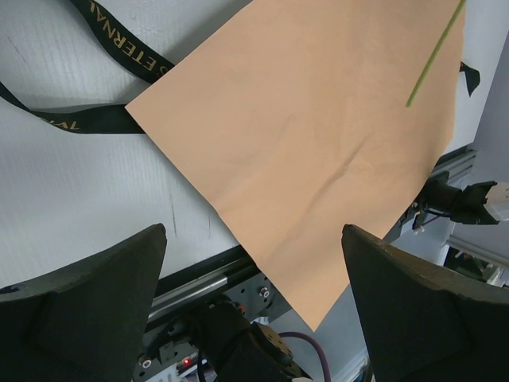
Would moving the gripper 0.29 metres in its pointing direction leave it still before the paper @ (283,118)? No.
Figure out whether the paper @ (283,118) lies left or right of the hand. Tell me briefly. Compared with the jaws, the paper @ (283,118) is off to the right.
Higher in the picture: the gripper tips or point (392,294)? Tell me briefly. The gripper tips are higher in the picture.
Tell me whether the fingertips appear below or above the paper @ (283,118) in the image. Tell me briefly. The fingertips appear below the paper @ (283,118) in the image.
